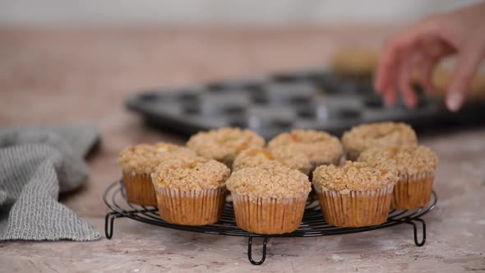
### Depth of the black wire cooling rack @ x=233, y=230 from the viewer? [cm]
84.7 cm

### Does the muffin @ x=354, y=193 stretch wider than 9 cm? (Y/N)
N

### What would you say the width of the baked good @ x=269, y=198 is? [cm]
6.2 cm

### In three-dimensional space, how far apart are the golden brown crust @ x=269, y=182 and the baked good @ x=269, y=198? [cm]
1.5 cm

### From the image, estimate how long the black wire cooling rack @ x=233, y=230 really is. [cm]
28.1 cm

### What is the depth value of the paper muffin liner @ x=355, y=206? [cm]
82.8 cm

